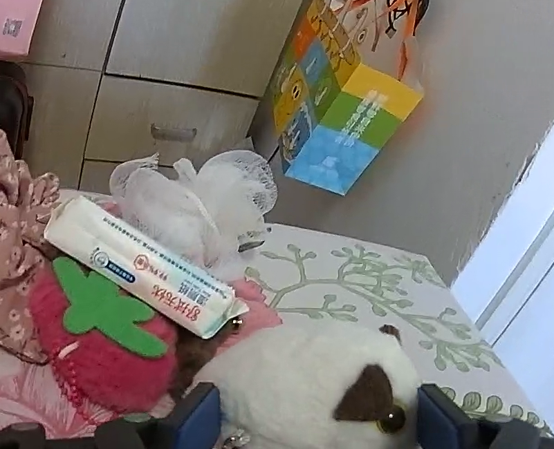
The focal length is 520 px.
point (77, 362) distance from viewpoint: 17.1 cm
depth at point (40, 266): 19.2 cm
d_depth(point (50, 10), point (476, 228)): 23.3 cm
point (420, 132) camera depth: 67.4 cm
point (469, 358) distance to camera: 31.2 cm
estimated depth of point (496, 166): 55.3 cm
